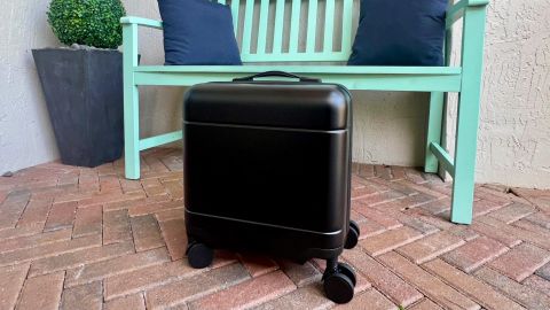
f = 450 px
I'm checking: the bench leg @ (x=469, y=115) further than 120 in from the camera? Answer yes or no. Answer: No.
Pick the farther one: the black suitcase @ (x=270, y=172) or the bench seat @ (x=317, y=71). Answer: The bench seat.
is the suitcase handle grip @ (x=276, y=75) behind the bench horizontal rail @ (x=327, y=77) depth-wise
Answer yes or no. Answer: No.
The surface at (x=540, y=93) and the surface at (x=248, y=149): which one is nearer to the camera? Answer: The surface at (x=248, y=149).
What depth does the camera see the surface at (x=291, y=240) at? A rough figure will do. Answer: 38 in.
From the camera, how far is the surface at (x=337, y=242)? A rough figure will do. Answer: 37 in.
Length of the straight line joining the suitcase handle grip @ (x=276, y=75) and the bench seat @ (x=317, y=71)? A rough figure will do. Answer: 14 in.
